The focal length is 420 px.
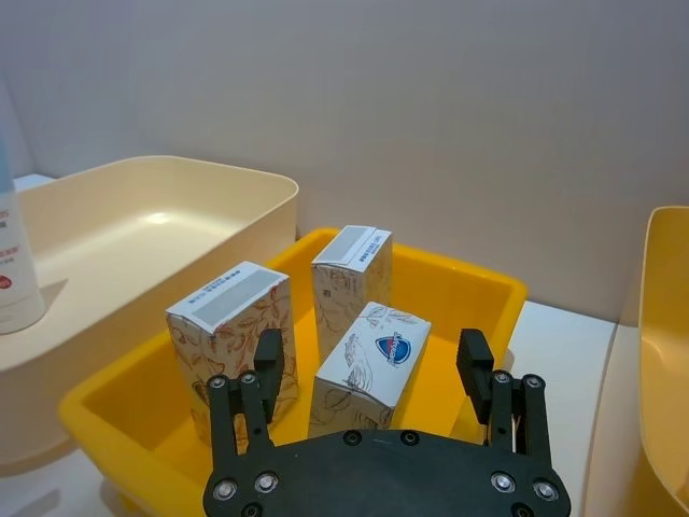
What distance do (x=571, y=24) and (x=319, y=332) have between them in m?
0.29

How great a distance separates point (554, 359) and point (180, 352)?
28.1 centimetres

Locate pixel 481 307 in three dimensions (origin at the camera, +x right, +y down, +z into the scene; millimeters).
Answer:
(102, 37, 320)

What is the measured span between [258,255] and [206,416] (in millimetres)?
176

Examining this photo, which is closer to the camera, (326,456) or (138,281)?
(326,456)

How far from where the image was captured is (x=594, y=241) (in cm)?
36.5

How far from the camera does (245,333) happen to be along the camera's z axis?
22.1cm

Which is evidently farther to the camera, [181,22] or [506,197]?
[181,22]

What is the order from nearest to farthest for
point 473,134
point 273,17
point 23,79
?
point 473,134, point 273,17, point 23,79

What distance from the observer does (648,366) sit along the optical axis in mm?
336

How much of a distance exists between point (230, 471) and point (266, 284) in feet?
0.42

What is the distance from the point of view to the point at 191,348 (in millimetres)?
214

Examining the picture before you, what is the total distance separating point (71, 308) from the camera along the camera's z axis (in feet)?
1.26

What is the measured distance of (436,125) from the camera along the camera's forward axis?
0.38 meters

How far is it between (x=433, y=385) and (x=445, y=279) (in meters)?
0.08

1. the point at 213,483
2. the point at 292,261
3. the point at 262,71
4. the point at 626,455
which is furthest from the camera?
the point at 262,71

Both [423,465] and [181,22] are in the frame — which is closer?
[423,465]

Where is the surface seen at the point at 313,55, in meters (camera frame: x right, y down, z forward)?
(-0.031, -0.193, 0.400)

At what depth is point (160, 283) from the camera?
27.8 cm

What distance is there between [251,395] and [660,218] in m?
0.33

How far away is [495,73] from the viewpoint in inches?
13.38

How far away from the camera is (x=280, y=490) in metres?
0.11

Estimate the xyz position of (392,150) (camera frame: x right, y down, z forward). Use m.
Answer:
(0.044, -0.105, 0.409)
